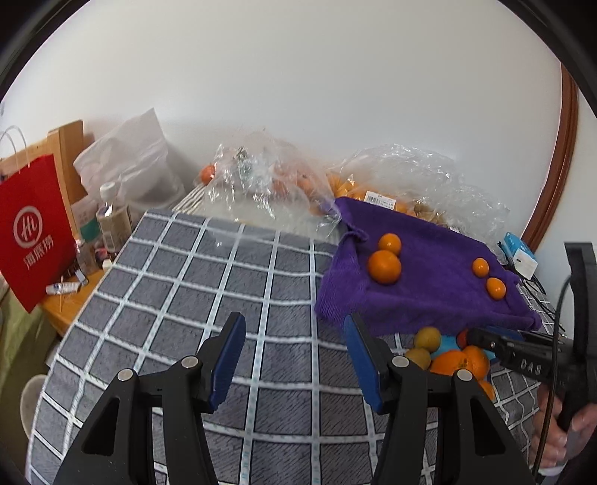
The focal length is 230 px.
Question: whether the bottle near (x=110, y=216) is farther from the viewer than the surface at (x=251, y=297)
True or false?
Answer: True

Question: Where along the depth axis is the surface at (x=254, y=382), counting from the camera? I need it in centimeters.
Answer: The surface at (x=254, y=382) sits about 14.0 centimeters away.

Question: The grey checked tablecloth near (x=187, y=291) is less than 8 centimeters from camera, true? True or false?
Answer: False

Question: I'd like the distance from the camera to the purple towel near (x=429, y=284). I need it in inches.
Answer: I'd estimate 10.2 inches.

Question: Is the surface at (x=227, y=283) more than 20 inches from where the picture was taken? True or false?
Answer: False

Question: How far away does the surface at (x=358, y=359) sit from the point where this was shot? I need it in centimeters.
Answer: About 8.8 centimeters.

